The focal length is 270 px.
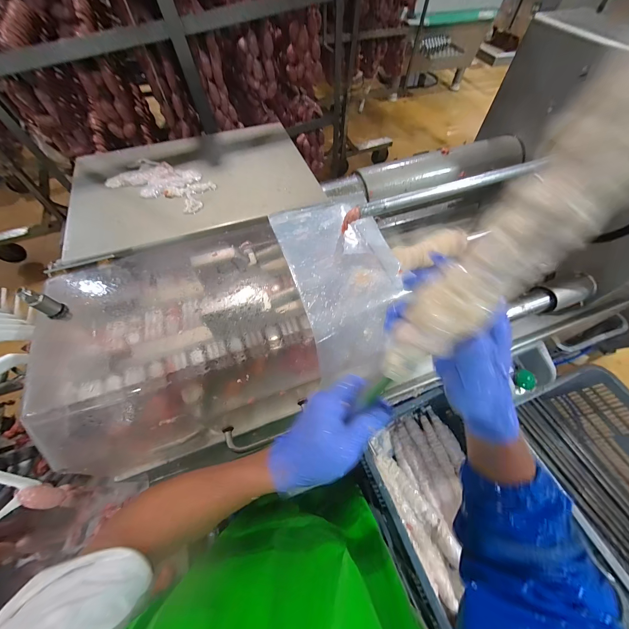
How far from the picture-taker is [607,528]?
791mm

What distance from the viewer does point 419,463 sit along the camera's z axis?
2.727ft

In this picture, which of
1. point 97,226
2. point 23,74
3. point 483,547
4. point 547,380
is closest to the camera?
point 483,547

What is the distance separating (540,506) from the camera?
244 millimetres

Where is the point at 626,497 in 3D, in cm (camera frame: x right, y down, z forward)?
(94.5, 55.3, 81.0)

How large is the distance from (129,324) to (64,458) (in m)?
0.193

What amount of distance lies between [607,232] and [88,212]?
1.077m

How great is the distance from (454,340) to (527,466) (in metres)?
0.172

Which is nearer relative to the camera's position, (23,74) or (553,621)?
(553,621)

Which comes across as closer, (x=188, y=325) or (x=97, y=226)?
(x=188, y=325)

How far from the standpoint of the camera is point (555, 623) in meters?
0.207

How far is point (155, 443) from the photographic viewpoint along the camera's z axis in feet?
1.328

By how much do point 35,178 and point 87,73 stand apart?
5.456 ft

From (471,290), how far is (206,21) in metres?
1.105

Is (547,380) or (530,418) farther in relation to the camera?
(530,418)

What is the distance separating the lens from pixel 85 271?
0.407 m

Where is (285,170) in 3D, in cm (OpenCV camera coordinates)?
(-6.5, -32.1, 59.4)

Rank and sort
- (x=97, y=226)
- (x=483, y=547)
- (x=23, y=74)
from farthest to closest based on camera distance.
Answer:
(x=23, y=74) > (x=97, y=226) > (x=483, y=547)

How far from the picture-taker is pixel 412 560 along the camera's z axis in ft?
1.857

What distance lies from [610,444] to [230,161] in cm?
135.2

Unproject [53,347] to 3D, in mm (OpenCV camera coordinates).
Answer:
(-358, 45, 367)

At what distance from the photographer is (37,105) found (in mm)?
825

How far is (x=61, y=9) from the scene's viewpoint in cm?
72.4
